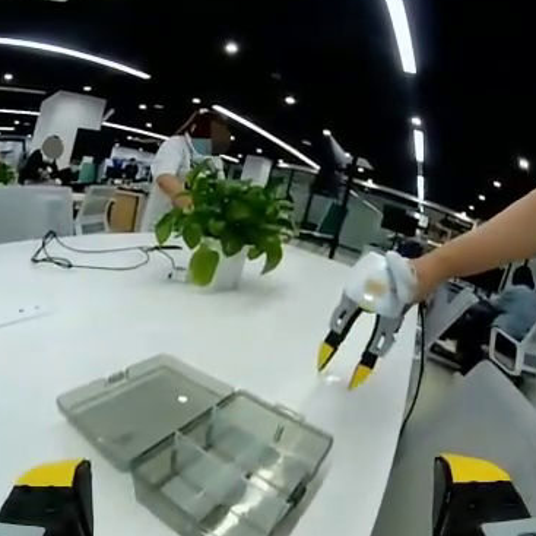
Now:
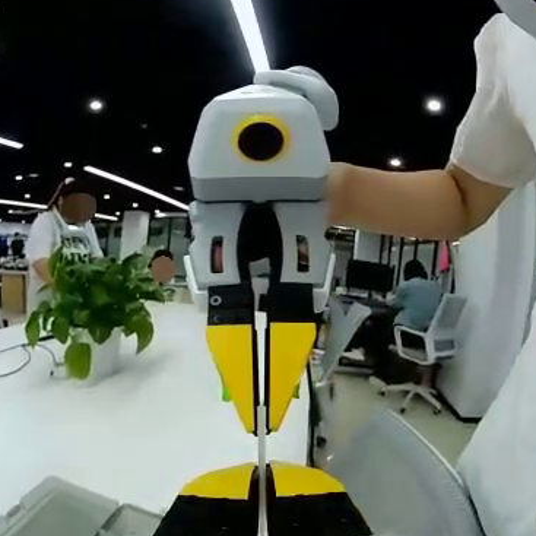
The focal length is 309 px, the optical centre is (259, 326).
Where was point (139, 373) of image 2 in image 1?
[259, 294]
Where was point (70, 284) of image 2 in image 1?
[210, 195]
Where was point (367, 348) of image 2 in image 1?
[460, 342]
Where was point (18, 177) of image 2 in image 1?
[142, 106]
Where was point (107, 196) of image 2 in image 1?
[232, 137]
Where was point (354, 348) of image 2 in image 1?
[448, 338]
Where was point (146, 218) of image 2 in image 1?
[268, 166]
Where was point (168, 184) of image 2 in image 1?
[297, 137]
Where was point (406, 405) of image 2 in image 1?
hidden
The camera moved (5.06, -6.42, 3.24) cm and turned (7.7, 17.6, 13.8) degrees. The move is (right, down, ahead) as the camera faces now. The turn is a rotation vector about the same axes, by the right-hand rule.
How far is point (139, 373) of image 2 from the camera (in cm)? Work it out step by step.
Same point in image 1: (259, 294)
Lens distortion: too large to triangulate
Depth: about 74.1 cm
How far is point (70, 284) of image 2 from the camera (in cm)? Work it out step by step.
Same point in image 1: (210, 195)
Lens distortion: too large to triangulate
Depth: about 59.9 cm
